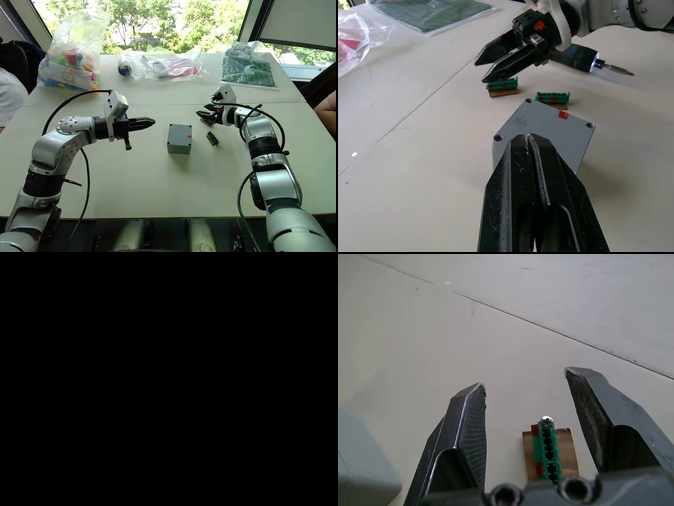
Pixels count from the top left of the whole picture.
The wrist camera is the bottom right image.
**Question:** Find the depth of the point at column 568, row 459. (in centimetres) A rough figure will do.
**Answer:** 11 centimeters

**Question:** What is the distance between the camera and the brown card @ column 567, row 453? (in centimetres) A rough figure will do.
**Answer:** 11 centimeters

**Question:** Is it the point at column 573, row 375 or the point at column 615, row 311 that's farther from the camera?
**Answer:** The point at column 615, row 311

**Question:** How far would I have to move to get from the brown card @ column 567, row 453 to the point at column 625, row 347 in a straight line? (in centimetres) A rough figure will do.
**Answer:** 8 centimeters

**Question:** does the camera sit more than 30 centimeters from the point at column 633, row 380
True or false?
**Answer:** False

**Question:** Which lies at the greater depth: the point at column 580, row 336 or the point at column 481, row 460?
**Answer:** The point at column 580, row 336

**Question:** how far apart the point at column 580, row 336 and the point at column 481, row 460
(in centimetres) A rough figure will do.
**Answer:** 11 centimeters

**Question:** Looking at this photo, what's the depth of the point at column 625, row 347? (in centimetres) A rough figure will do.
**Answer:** 14 centimeters

